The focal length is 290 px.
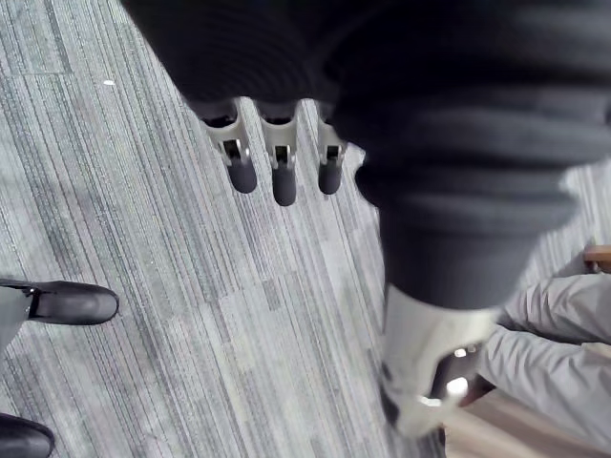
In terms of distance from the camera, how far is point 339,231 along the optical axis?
74.1 centimetres

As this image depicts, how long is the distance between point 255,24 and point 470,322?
0.080 m

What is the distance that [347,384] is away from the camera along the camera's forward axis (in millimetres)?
727

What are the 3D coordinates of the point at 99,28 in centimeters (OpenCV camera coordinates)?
(-37.1, -36.2, 49.8)

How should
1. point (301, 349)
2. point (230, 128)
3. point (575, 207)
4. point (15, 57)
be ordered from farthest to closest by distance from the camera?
point (301, 349) > point (15, 57) > point (230, 128) > point (575, 207)

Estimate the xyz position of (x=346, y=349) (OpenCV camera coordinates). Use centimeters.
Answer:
(8.0, 28.3, 73.2)

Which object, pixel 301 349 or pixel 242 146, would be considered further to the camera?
pixel 301 349

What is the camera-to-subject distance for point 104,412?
48.4cm

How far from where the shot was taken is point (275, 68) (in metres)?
0.070

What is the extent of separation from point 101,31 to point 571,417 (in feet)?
3.544

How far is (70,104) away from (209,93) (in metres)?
0.569

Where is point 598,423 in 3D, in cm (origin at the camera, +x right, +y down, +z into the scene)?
(48.3, 31.6, 48.5)

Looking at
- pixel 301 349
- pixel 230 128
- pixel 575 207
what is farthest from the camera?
pixel 301 349

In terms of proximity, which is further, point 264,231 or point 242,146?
point 264,231

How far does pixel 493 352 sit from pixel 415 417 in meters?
0.726

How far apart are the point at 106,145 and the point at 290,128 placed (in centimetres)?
51.5

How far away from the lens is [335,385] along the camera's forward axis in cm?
70.9

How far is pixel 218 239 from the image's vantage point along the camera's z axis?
0.587 metres

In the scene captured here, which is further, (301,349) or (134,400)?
(301,349)

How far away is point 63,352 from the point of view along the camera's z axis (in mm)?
462

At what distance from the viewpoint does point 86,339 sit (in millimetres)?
477

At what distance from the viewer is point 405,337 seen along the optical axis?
0.077 metres

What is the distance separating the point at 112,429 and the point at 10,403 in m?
0.151
